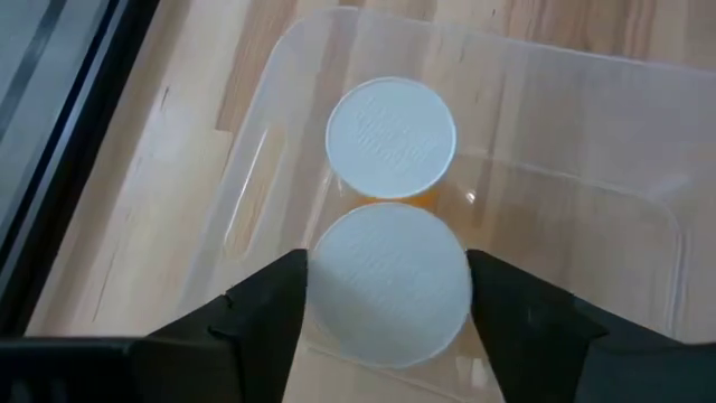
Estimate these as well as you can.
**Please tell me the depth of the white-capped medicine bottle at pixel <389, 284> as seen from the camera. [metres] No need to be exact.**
0.10 metres.

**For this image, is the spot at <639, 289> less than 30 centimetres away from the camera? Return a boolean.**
True

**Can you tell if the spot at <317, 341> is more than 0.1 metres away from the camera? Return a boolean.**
True

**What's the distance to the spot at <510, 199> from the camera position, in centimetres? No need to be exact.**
17 centimetres.

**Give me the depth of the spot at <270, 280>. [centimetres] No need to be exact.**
8 centimetres.

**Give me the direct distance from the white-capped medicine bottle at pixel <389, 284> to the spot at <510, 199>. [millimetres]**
104 millimetres.

